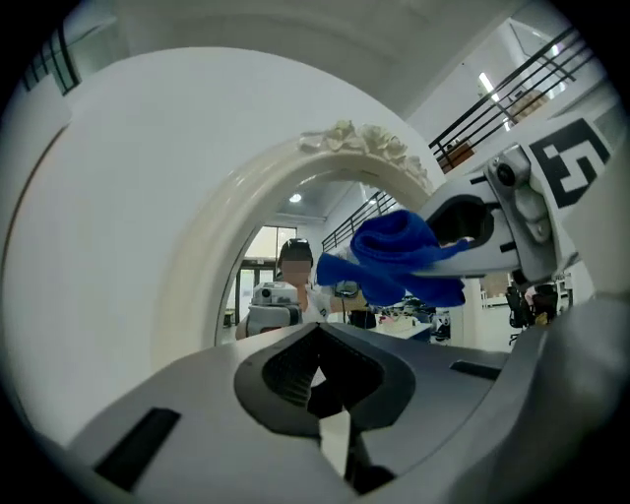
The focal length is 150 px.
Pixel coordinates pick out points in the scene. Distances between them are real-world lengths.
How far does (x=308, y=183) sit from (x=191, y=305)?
186mm

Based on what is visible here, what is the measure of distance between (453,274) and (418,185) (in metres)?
0.224

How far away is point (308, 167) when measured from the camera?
167mm

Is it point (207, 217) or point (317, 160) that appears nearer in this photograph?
point (207, 217)

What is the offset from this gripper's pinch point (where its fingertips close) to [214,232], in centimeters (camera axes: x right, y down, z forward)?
(-9.0, -6.7, -0.5)

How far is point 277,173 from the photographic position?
14.0 centimetres

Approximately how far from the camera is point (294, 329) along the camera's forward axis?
0.095 meters

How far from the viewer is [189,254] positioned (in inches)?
3.73

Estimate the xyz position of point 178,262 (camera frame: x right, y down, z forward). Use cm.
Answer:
(-10.7, 1.0, 9.0)

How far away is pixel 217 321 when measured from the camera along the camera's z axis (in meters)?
0.103

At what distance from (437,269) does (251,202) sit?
0.171m

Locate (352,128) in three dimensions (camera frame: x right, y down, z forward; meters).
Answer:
(0.054, -0.183, 0.184)

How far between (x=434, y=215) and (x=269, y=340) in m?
0.165

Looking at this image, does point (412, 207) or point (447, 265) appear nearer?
point (447, 265)

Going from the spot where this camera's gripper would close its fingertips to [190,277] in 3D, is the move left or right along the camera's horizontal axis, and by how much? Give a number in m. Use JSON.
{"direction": "left", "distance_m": 0.103}

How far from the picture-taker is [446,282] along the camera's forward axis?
11.0 cm

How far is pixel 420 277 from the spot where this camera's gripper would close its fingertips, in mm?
93

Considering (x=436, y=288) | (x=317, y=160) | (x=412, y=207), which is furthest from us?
(x=412, y=207)

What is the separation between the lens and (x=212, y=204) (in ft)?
0.363

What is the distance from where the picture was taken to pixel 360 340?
7.7cm

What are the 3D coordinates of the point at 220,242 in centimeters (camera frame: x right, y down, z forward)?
(-7.6, -0.6, 10.6)

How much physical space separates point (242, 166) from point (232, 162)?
14 mm

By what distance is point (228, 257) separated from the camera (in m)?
0.112

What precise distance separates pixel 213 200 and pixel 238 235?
0.133 feet

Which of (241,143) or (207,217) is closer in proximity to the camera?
(207,217)

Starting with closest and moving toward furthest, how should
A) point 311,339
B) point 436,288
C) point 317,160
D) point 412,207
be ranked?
point 311,339, point 436,288, point 317,160, point 412,207
